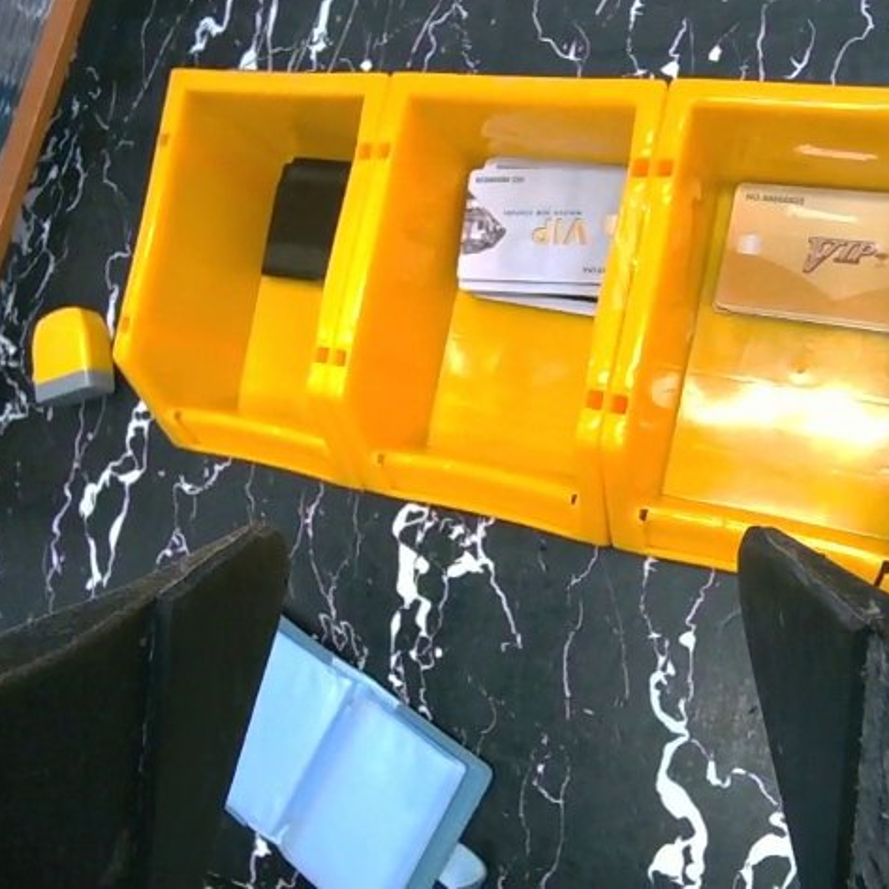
Tell me whether the jaws would still fall short of the yellow bin seen at (794, 427) once pushed 7 cm along their axis.
[A] Yes [B] No
Answer:
A
Please say whether the yellow bin seen at (794, 427) lies to the right of the robot's hand.
[A] No [B] Yes
Answer:
B
